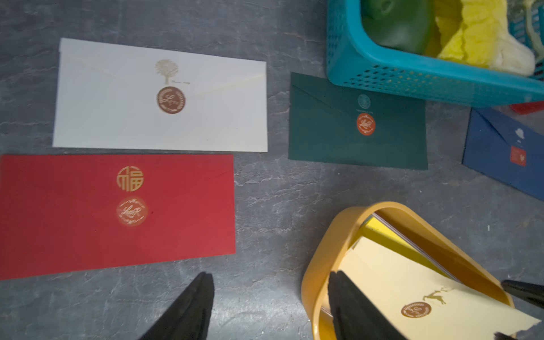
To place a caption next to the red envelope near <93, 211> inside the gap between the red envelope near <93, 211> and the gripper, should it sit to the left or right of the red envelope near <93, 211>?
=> right
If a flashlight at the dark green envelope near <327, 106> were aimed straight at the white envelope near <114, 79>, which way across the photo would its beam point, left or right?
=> left
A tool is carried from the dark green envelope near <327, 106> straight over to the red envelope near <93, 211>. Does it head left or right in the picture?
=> left
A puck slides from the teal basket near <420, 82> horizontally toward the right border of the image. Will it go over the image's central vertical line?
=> no
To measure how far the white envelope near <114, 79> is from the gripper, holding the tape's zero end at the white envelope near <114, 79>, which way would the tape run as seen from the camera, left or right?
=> right
